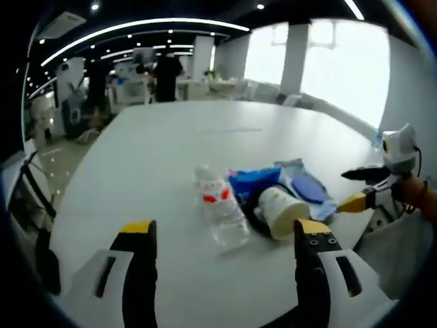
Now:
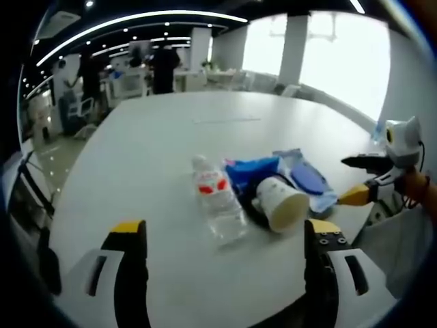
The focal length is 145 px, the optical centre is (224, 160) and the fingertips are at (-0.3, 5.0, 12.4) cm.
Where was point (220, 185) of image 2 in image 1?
[223, 194]
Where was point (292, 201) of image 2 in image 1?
[293, 210]
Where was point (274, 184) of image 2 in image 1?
[275, 194]
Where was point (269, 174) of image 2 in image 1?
[271, 184]
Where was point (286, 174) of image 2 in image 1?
[287, 184]
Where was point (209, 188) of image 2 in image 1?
[212, 198]
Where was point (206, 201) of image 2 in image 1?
[209, 210]
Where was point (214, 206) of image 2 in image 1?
[218, 214]
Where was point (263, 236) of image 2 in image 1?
[264, 244]
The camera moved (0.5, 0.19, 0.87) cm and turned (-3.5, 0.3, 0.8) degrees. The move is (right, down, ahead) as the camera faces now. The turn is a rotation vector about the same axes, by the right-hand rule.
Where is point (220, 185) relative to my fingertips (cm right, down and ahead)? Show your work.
Same point in image 1: (223, 194)
Lens distortion: small
With the camera's turn undone = (223, 194) rotated by (3.5, -0.3, -0.8) degrees = (223, 185)
Parallax in x = 223 - 220 = 3 px, too small to triangulate
Depth: about 21.9 cm
Right of the camera = (x - centre x) * depth / focal length = (220 - 224) * 21.9 / 145 = -0.6 cm
Down from the camera = (y - centre y) * depth / focal length = (185 - 160) * 21.9 / 145 = 3.8 cm
From the fingertips = (right, down, depth) - fingertips = (-0.6, 3.8, 21.9) - (-0.3, 5.0, 12.4) = (-0.3, -1.2, 9.5) cm
Between the fingers? no
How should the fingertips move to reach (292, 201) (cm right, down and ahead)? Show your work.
Same point in image 1: (293, 210)
Lens distortion: too large to triangulate
Depth: about 17.9 cm
Right of the camera: about 9.4 cm
Down from the camera: about 5.8 cm
From the fingertips = (right, down, depth) - fingertips = (9.4, 5.8, 17.9) - (-0.3, 5.0, 12.4) = (9.7, 0.8, 5.5) cm
Between the fingers? no
